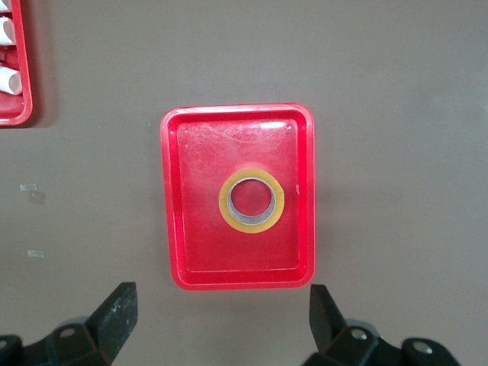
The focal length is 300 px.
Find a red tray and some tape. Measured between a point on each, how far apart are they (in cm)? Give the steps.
Red tray: at (236, 126), depth: about 53.6 cm
Tape: at (252, 200), depth: about 55.4 cm
Difference across the image: about 14.0 cm
Depth difference = 55.4 - 53.6 = 1.8 cm
Straight-line distance = sqrt(difference across the image^2 + depth difference^2) = sqrt(14.0^2 + 1.8^2) = 14.1 cm
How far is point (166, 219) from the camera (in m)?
0.53
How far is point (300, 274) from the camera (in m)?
0.55
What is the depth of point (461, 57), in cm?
51.4
